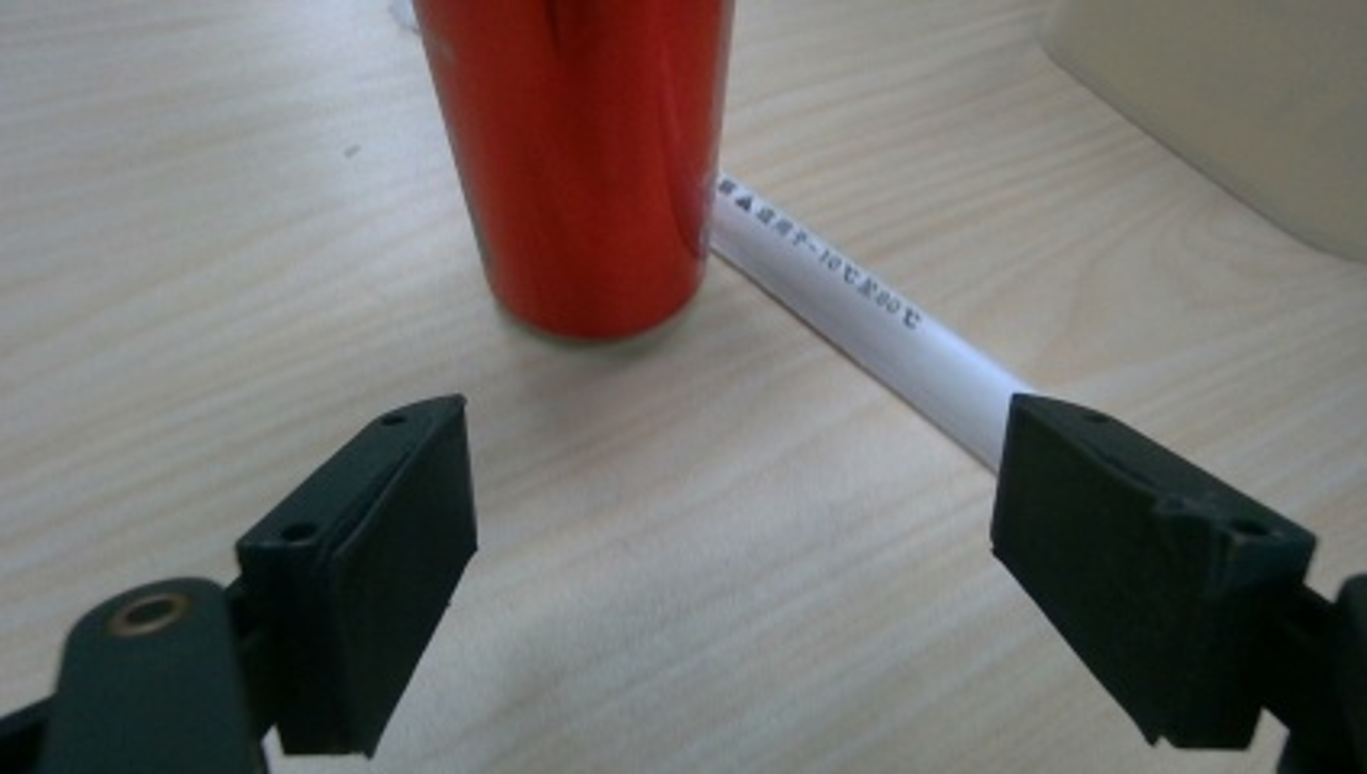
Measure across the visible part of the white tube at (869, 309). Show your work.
Real span ≈ 1.9 cm
Opposite edges: (839, 348), (889, 285)
Span in pixels = √((889 − 839)² + (348 − 285)²) = 80 px
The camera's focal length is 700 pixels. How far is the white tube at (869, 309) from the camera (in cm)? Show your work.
Distance = focal length × real span / span in pixels = 700 × 1.9 / 80 = 16.6 cm
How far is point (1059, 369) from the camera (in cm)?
17.3
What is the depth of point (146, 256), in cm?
18.0
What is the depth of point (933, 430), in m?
0.162
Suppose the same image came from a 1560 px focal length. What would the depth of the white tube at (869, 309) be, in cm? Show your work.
Distance = focal length × real span / span in pixels = 1560 × 1.9 / 80 = 37.0 cm
